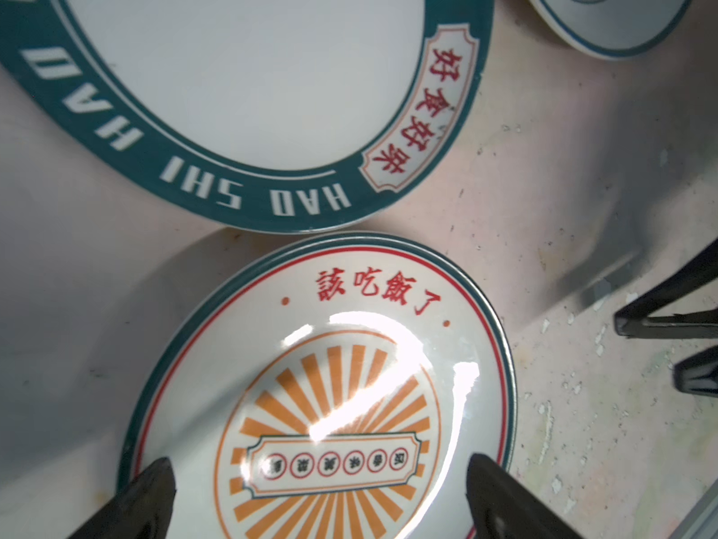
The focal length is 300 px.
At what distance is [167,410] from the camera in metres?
0.090

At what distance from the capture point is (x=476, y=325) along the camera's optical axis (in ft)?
0.525

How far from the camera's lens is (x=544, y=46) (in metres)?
0.178

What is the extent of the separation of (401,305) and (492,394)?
0.079 meters

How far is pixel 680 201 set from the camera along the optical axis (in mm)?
252

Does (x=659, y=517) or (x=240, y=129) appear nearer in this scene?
(x=240, y=129)

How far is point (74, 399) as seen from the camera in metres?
0.090

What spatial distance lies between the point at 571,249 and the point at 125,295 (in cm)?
23.6

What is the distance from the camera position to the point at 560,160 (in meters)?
0.192

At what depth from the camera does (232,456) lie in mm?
107

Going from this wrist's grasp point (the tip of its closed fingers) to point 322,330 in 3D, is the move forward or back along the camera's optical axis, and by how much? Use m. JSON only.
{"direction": "forward", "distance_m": 0.032}

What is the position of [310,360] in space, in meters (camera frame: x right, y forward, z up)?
(-0.021, 0.122, -0.036)

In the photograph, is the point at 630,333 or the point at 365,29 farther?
the point at 630,333

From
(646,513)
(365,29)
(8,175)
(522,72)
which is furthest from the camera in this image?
(646,513)

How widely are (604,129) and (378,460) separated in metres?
0.222

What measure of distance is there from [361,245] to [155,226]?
0.076 metres

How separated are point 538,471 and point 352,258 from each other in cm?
19.7

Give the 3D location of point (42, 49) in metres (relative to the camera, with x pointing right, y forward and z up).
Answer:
(-0.085, 0.074, 0.056)

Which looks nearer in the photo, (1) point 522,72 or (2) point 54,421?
(2) point 54,421

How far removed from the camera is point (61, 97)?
7.6 centimetres

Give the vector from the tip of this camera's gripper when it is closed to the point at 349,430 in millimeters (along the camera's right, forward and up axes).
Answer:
(7, 45, -14)

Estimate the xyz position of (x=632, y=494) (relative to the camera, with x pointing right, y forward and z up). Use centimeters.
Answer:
(22.0, 26.6, -17.2)

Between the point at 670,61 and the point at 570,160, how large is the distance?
0.106 metres

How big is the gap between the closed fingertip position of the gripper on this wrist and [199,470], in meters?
0.047

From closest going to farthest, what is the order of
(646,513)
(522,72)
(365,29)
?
1. (365,29)
2. (522,72)
3. (646,513)

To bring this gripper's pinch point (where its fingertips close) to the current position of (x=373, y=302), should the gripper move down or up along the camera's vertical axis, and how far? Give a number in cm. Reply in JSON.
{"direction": "up", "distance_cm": 4.2}

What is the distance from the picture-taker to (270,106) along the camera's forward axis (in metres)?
0.112
